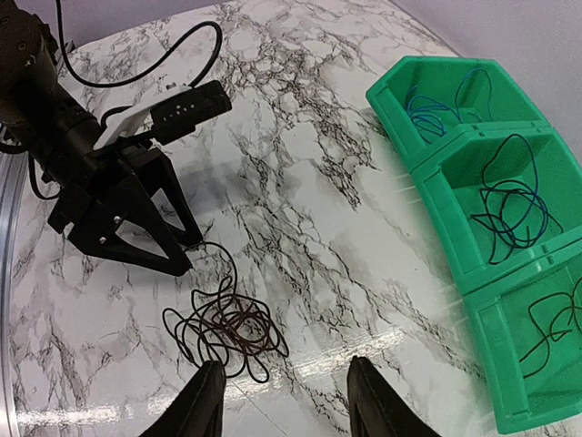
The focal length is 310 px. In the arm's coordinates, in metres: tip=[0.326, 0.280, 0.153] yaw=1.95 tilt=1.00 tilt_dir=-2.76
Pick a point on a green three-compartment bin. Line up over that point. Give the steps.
Green three-compartment bin: at (506, 287)
Going straight down, the gripper lands at: (285, 382)
Gap right in the picture ≈ 0.162 m
Gap up in the picture ≈ 0.046 m
Picture right, in the arm's axes = (cos(yaw), sin(yaw)) = (cos(1.95), sin(1.95)) = (-0.370, 0.929)
Picture up, in the arm's axes = (-sin(yaw), cos(yaw)) = (-0.929, -0.370)
Move = gap right × picture right + gap up × picture up = 0.162 × (-0.370, 0.929) + 0.046 × (-0.929, -0.370) = (-0.103, 0.133) m
New position = tip + move = (0.326, 0.280) + (-0.103, 0.133) = (0.223, 0.413) m
Length of the move = √((-0.103)² + 0.133²) = 0.168 m
Lined up already (within 0.02 m)? 0.168 ≥ 0.02, so no
